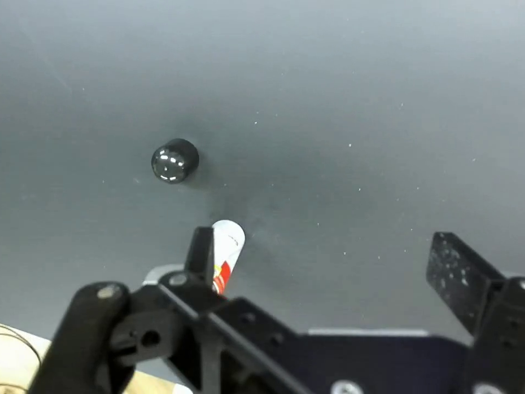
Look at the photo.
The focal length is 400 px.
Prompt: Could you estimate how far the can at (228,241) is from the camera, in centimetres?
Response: 52.4 centimetres

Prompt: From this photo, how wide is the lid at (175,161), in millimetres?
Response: 64 millimetres

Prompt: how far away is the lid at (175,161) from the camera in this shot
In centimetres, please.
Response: 50.4 centimetres

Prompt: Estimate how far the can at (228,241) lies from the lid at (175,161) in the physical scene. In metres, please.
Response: 0.124 metres

